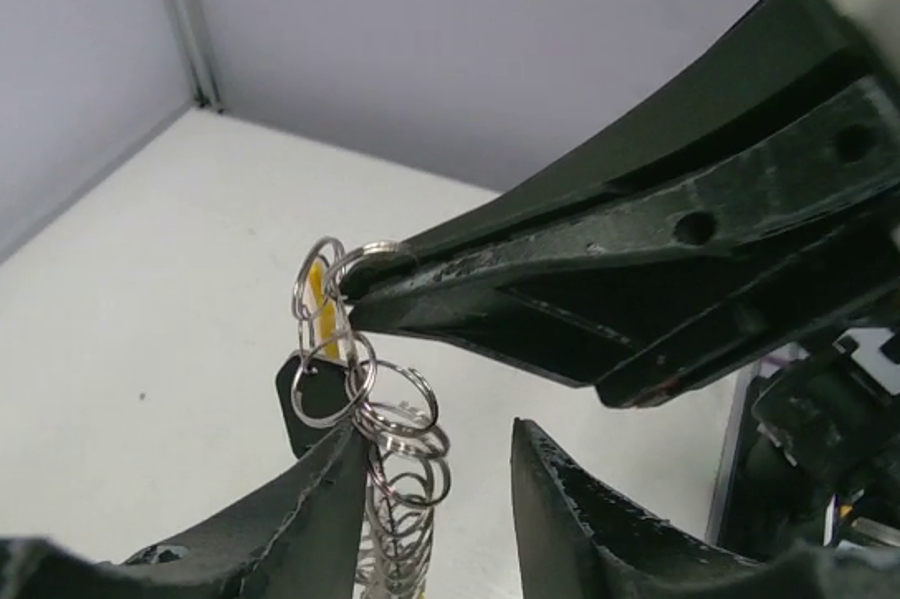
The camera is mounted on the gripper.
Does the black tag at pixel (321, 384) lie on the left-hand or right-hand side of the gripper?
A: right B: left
B

